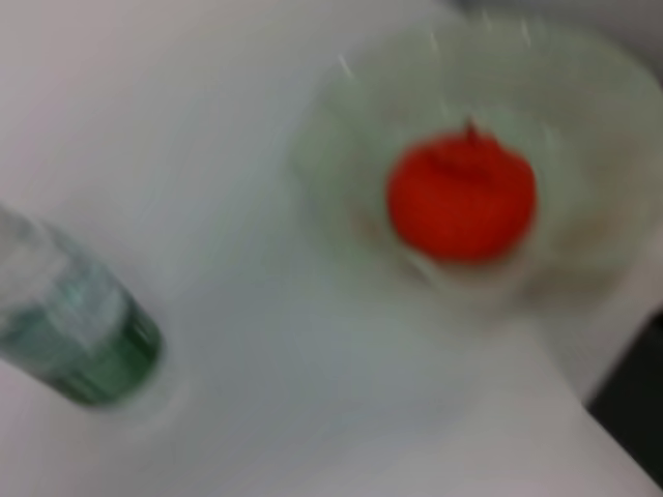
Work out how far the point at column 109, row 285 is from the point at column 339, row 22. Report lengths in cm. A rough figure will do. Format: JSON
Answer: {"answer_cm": 31}
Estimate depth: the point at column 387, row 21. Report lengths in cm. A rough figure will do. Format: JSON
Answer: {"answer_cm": 44}
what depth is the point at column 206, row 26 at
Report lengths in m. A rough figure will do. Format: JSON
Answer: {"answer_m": 0.53}
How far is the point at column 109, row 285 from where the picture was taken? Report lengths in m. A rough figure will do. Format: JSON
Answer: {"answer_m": 0.29}
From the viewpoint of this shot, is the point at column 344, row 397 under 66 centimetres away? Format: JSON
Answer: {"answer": true}
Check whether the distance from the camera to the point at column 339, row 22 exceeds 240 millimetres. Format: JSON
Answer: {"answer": true}
